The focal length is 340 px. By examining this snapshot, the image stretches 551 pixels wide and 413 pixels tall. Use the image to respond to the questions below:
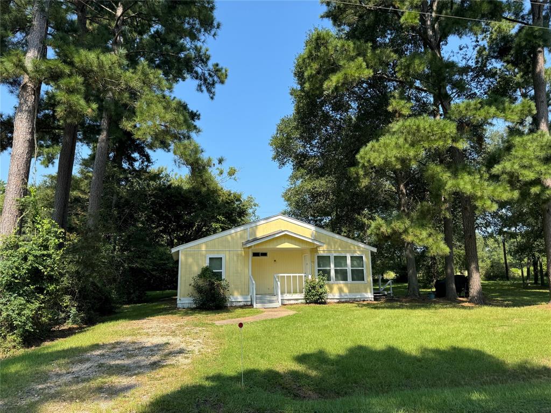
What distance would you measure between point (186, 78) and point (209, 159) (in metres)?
4.81

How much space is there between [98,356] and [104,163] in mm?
8555

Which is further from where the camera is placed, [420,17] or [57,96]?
[420,17]

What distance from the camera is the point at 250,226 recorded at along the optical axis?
15.1 m

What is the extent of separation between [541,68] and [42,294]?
1609 cm

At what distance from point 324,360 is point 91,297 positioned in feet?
26.5

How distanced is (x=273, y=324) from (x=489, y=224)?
16.9m

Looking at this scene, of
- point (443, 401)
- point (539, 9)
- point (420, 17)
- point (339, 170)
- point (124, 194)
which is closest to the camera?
point (443, 401)

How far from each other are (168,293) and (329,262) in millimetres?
15731

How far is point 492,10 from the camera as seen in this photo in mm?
11172

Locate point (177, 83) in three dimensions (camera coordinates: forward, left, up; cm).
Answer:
(1458, 422, 532)

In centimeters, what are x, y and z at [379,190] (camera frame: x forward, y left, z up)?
(1786, -549, 87)

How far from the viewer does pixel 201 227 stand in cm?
2306

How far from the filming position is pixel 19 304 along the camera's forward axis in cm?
665

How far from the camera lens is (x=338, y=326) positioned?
27.3 ft

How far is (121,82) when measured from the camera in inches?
403

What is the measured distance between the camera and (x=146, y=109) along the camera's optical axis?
10109 millimetres

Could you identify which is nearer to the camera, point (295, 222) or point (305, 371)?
point (305, 371)

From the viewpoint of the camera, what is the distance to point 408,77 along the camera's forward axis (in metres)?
11.7

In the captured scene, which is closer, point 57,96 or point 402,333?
point 402,333

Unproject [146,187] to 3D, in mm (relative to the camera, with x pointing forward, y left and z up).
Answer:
(21859, 8359, 1239)

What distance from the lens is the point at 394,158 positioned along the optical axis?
10.2m

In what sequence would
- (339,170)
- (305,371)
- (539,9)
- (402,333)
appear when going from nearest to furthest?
(305,371), (402,333), (539,9), (339,170)
